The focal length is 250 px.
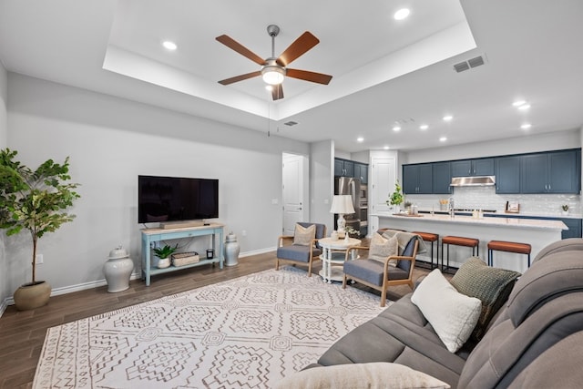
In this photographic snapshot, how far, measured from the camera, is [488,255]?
154 inches

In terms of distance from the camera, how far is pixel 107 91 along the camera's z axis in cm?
354

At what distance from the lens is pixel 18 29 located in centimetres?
226

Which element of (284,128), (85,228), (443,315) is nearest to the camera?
(443,315)

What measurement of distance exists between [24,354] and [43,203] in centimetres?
159

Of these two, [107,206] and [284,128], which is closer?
[107,206]

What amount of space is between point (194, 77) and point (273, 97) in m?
1.46

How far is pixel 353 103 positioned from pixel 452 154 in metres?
4.93

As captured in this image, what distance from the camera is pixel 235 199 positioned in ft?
16.8

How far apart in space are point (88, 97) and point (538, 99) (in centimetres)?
646

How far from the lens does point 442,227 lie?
4547 mm

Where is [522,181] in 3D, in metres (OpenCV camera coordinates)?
(5.47, -0.30, 5.96)

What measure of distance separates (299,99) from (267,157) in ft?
5.56

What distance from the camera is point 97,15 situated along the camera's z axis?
2.13 m

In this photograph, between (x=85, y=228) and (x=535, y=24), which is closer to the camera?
(x=535, y=24)

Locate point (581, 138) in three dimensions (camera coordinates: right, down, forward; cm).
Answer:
(585, -114, 507)

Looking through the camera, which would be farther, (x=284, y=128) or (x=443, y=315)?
(x=284, y=128)

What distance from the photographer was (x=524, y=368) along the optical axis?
725 millimetres

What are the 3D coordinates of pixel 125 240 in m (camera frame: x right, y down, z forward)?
(-2.50, 0.68, 3.78)

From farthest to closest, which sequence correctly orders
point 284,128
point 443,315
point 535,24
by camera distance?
point 284,128 → point 535,24 → point 443,315

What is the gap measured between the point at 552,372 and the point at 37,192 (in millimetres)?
4213

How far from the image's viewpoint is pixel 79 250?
134 inches

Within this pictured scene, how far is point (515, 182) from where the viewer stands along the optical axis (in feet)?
19.9
